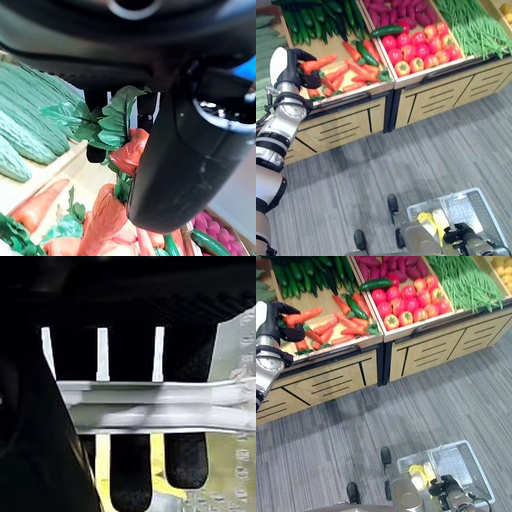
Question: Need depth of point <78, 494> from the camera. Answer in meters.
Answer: about 0.074 metres

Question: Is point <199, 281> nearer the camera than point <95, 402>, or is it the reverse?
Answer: point <199, 281>

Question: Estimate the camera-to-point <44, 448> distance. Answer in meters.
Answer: about 0.063 metres

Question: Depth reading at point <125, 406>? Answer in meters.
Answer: about 0.114 metres

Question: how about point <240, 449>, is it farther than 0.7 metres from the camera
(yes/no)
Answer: no

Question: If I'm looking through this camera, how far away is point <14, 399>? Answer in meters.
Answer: about 0.058 metres

